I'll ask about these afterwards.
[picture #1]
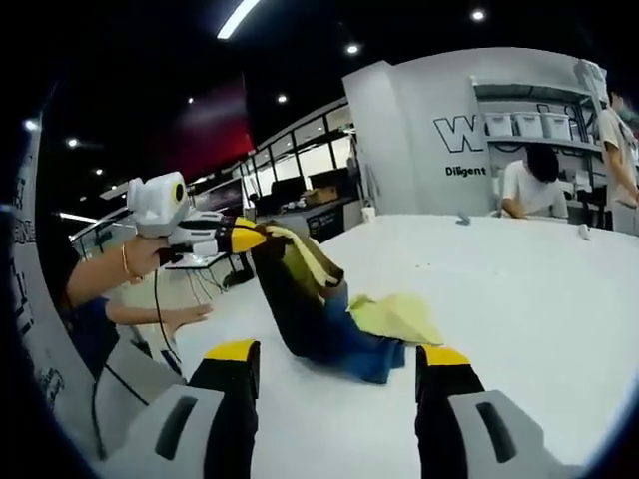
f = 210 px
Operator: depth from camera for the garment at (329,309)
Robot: The photo places the garment at (329,309) at a depth of 1.0 ft.
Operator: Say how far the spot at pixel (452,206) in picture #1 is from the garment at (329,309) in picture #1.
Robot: The estimated distance from the garment at (329,309) in picture #1 to the spot at pixel (452,206) in picture #1 is 8.7 ft.
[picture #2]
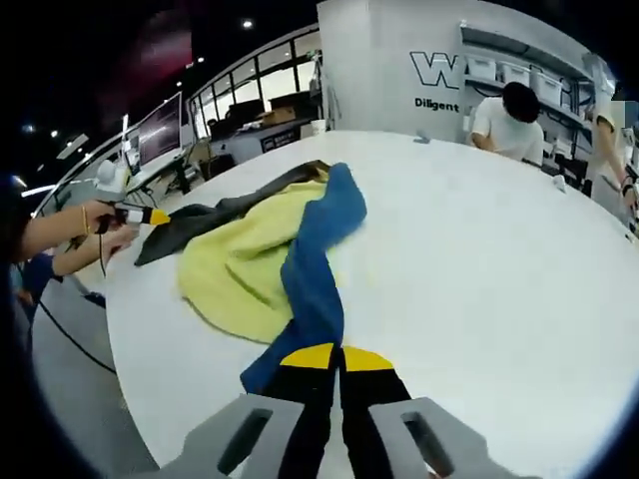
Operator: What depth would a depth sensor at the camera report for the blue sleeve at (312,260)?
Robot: The blue sleeve at (312,260) sits 0.6 ft from the camera.
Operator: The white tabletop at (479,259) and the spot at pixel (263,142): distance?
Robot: distance from the white tabletop at (479,259) to the spot at pixel (263,142) is roughly 7.5 ft
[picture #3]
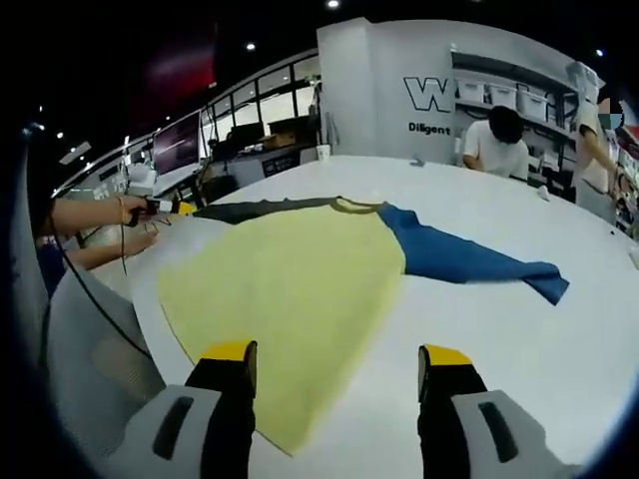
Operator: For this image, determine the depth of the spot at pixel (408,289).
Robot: The z-distance from the camera to the spot at pixel (408,289) is 0.8 ft.
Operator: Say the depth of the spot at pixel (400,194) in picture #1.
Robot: The estimated depth of the spot at pixel (400,194) in picture #1 from the camera is 8.4 ft.
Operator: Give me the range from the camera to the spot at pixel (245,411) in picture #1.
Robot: The distance from the camera to the spot at pixel (245,411) in picture #1 is 0.2 ft.
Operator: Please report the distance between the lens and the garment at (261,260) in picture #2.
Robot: The depth of the garment at (261,260) in picture #2 is 0.8 ft.
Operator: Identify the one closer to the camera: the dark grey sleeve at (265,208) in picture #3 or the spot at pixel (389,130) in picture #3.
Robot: Between the dark grey sleeve at (265,208) in picture #3 and the spot at pixel (389,130) in picture #3, the one closer to the camera is the dark grey sleeve at (265,208) in picture #3.
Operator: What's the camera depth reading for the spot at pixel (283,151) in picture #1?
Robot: The spot at pixel (283,151) in picture #1 lies at roughly 15.2 ft from the camera.
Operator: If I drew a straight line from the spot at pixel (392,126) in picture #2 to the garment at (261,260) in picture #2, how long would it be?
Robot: The segment joining the spot at pixel (392,126) in picture #2 and the garment at (261,260) in picture #2 has a length of 8.7 ft.
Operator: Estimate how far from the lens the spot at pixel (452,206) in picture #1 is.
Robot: The depth at the spot at pixel (452,206) in picture #1 is 7.7 ft.
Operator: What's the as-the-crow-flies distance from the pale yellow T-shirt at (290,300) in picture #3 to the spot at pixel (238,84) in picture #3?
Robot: From the pale yellow T-shirt at (290,300) in picture #3 to the spot at pixel (238,84) in picture #3 it is 18.1 ft.
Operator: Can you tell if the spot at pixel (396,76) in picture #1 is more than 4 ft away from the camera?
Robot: Yep.
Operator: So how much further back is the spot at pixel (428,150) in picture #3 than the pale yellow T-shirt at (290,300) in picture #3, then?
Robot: How much farther the spot at pixel (428,150) in picture #3 is than the pale yellow T-shirt at (290,300) in picture #3 from the camera: 6.5 ft.
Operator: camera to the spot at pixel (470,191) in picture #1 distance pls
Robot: From where the picture was taken, the spot at pixel (470,191) in picture #1 is about 6.9 ft away.
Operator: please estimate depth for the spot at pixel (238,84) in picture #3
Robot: The spot at pixel (238,84) in picture #3 lies at roughly 11.3 ft from the camera.
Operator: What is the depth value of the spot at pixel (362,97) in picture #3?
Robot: The spot at pixel (362,97) in picture #3 sits 6.8 ft from the camera.
